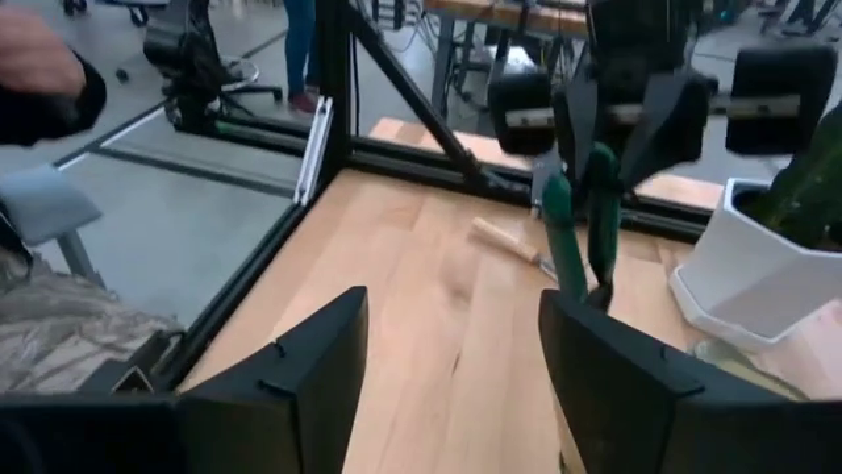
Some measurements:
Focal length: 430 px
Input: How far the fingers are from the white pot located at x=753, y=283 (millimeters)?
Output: 440 mm
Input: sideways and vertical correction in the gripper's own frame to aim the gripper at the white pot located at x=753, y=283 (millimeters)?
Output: right: 316 mm, down: 134 mm
